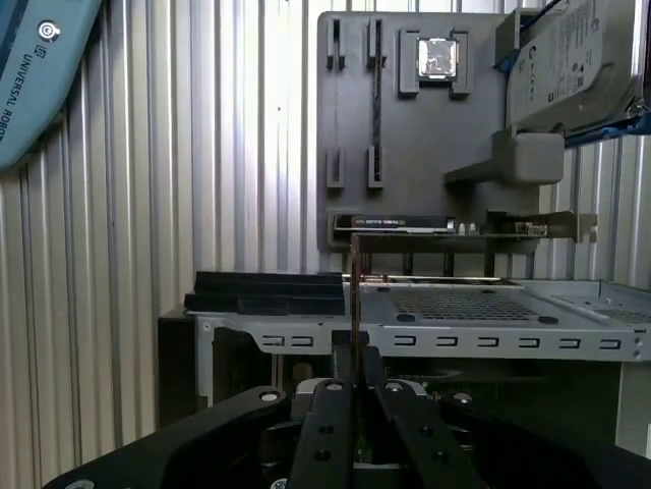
Please report the distance between the lens and the spot at [412, 51].
Answer:
34.7 cm or so.
Depth of the spot at [215, 294] from the viewer?
Answer:
Estimated at 22.8 cm.
How much extra distance from the camera does the spot at [46, 18] have compared with the spot at [606, 335]?
Answer:
10.8 cm, approximately.
Find the distance between the spot at [84, 25] and the camera.
Answer:
The camera is 32.6 cm from the spot at [84, 25].
how far away is the spot at [126, 108] from the camera in this shot
Answer:
It's 36.0 cm away.
How far does the spot at [378, 286] lie from the point of view of this shot?
Answer:
Roughly 31.6 cm from the viewpoint.
Can you estimate how far the spot at [215, 294] is from the spot at [84, 25]?
Answer:
The distance is about 26.7 cm.
